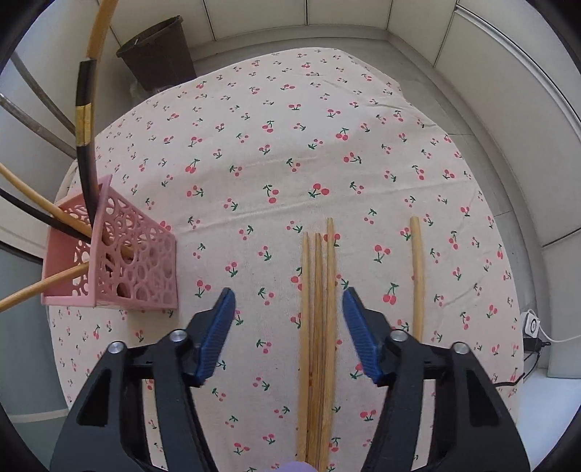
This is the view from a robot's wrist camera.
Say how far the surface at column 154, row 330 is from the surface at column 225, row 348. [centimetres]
It's about 7.1 centimetres.
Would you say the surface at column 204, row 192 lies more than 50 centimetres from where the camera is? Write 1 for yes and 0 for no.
0
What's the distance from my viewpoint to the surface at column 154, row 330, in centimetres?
It's 16.3 centimetres away.
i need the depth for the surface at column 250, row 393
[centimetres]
14.6 centimetres from the camera.
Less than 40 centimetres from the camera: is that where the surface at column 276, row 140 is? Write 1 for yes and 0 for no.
1
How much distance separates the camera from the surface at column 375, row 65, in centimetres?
Somewhere near 65.5 centimetres.
